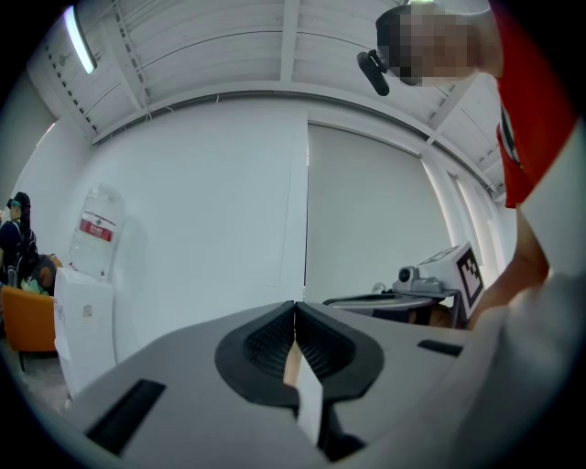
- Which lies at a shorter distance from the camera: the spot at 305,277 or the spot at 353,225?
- The spot at 305,277
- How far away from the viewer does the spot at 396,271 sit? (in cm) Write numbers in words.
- Eighty centimetres
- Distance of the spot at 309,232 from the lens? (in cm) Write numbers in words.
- Eighty-four centimetres
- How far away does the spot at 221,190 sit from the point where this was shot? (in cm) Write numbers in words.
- Sixty-eight centimetres
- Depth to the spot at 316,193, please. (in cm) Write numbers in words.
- Ninety-four centimetres
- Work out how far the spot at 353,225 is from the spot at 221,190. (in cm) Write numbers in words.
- Eighty-four centimetres
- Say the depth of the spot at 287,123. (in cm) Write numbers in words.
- Ninety-six centimetres
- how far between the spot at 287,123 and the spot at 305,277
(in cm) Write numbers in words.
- One hundred eighteen centimetres
